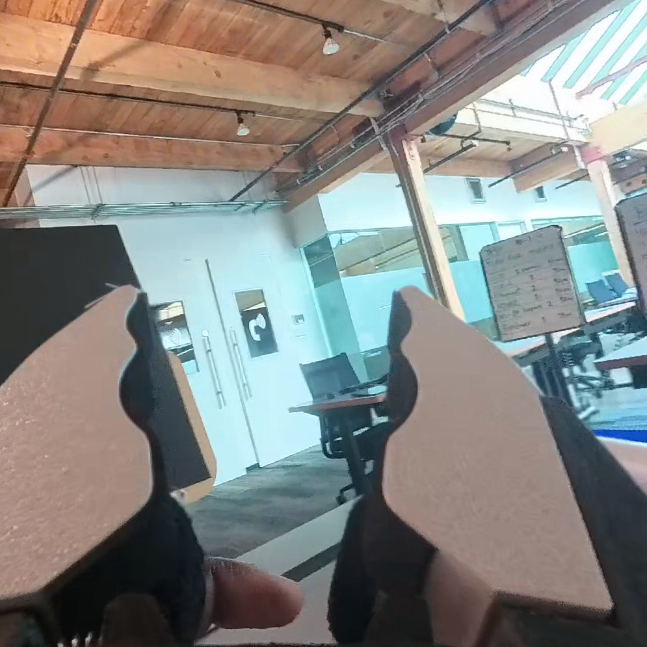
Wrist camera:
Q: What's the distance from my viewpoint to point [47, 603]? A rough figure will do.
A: Estimated at 6 centimetres.
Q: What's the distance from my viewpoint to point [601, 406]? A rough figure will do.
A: Estimated at 468 centimetres.
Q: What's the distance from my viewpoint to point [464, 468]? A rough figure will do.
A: Estimated at 8 centimetres.
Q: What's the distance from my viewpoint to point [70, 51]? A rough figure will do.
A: Estimated at 281 centimetres.
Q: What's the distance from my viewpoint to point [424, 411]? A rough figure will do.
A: Estimated at 9 centimetres.
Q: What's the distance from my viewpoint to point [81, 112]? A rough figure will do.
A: Estimated at 419 centimetres.
